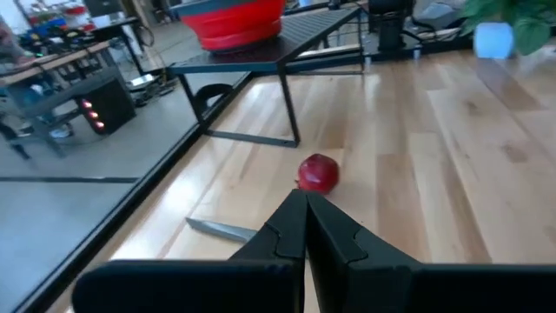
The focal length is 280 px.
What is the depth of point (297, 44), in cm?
40.8
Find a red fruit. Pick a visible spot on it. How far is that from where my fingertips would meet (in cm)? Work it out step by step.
Where the fingertips would meet: pixel (305, 208), depth ≈ 11.0 cm
Red fruit: pixel (319, 169), depth ≈ 31.5 cm
Forward = object depth − fingertip depth = 31.5 − 11.0 = 20.5 cm
Right of the fingertips ≈ 3.4 cm
Down from the fingertips ≈ -0.8 cm
Straight-line distance = √(forward² + right² + down²) = √(20.5² + 3.4² + (-0.8)²) = 20.8 cm
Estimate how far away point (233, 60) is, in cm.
41.2
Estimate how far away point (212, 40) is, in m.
0.441
